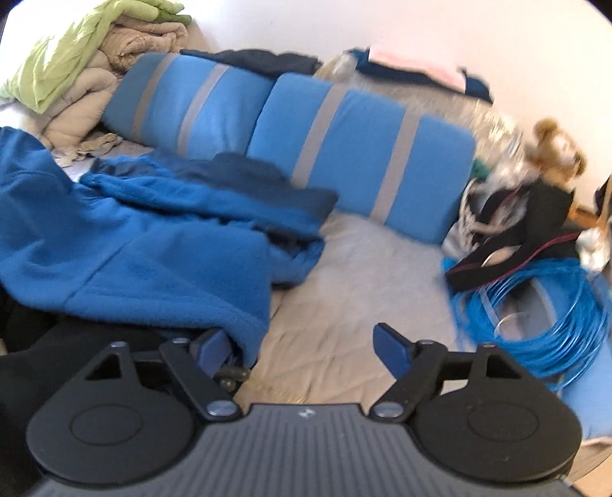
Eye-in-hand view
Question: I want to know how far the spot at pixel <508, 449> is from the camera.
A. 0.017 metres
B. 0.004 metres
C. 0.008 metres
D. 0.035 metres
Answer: D.

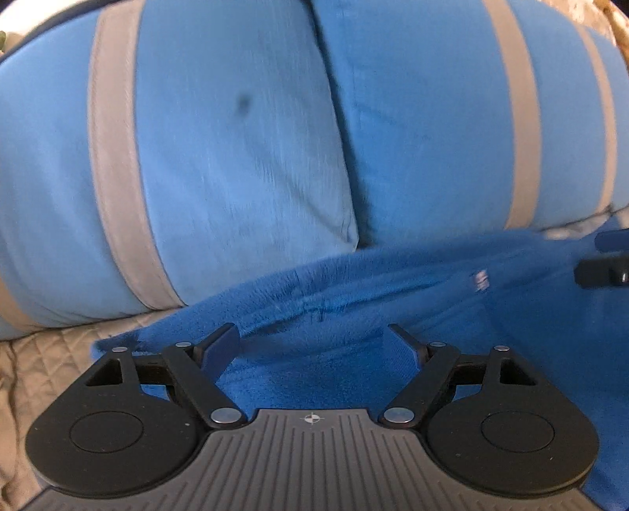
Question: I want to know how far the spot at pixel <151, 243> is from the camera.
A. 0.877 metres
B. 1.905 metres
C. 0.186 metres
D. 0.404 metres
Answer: C.

